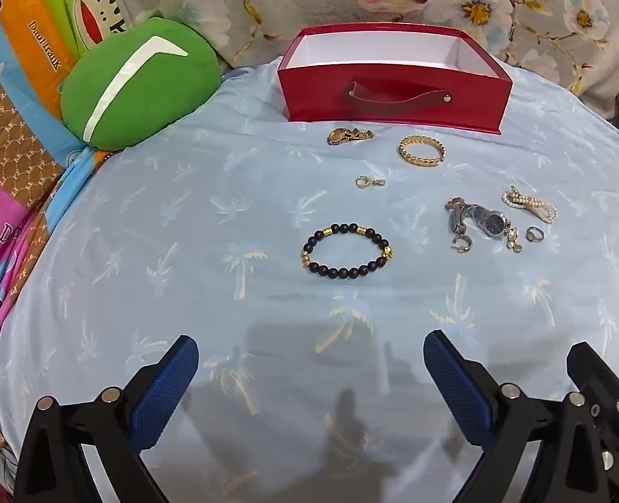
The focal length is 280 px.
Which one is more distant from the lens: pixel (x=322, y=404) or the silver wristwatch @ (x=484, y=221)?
It would be the silver wristwatch @ (x=484, y=221).
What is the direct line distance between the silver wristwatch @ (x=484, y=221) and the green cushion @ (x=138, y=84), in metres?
It's about 0.604 m.
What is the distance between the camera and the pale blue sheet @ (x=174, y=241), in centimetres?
Maybe 26.7 cm.
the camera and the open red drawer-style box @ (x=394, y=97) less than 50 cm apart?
Yes.
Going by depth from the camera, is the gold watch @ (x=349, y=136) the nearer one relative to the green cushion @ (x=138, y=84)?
Yes.
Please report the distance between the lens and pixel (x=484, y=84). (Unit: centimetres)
About 26.0 cm.
